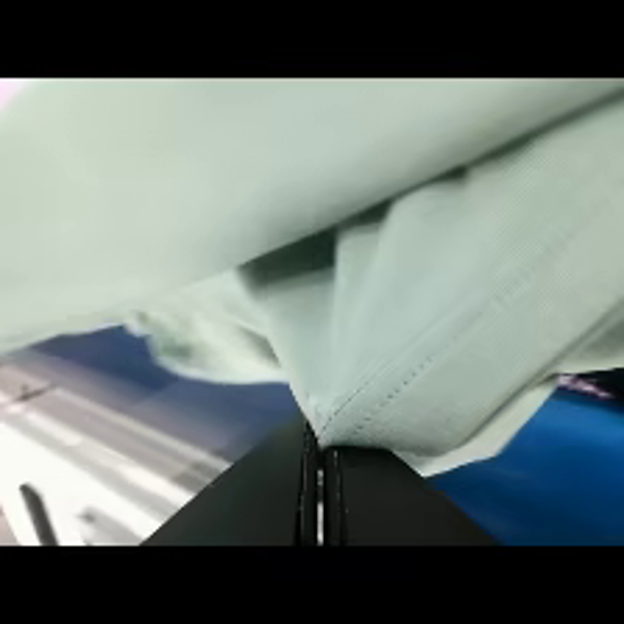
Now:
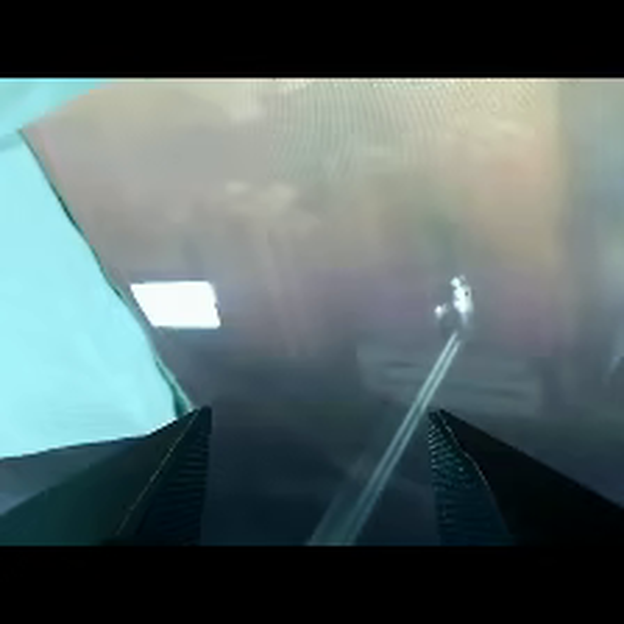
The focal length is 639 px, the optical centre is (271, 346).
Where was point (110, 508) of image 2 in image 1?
on the gripper
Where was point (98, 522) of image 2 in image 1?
on the gripper
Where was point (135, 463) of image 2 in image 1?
on the gripper
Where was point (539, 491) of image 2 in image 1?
on the gripper
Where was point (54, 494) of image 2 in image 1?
on the gripper
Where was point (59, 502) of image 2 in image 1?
on the gripper
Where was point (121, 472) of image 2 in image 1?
on the gripper
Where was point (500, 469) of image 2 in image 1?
on the gripper
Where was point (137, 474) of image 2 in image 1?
on the gripper
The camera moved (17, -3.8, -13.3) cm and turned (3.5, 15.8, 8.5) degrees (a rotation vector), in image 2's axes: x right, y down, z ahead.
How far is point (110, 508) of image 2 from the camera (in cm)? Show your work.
Match in image 1: it moves with the camera, so can't triangulate
Depth ≈ 12.4 cm
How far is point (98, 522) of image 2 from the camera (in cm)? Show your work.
Match in image 1: it moves with the camera, so can't triangulate
Depth ≈ 12.1 cm
